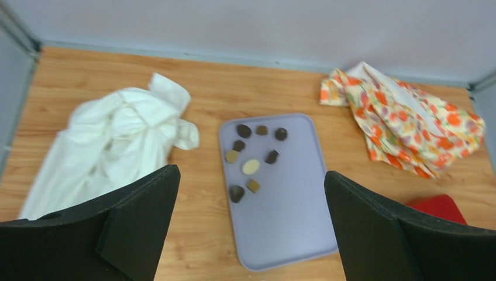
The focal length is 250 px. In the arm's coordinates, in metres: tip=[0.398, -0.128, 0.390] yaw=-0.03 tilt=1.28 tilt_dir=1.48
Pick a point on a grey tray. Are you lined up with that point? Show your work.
Grey tray: at (279, 216)
Where the gripper would land if lowered straight down: (219, 226)
Offset right in the picture: about 0.121 m
Offset up in the picture: about 0.024 m
Picture right, in the arm's axes = (cos(yaw), sin(yaw)) = (cos(-0.03), sin(-0.03)) = (1.000, -0.030)
Picture up, in the arm's axes = (-sin(yaw), cos(yaw)) = (0.030, 1.000)
Move = offset right * picture right + offset up * picture up = 0.121 * (1.000, -0.030) + 0.024 * (0.030, 1.000) = (0.122, 0.020) m
Goal = tip + move = (0.398, -0.128) + (0.122, 0.020) = (0.520, -0.108) m
Distance to move = sqrt(0.122^2 + 0.020^2) = 0.124 m
Lined up (within 0.02 m)? 0.124 >= 0.02, so no
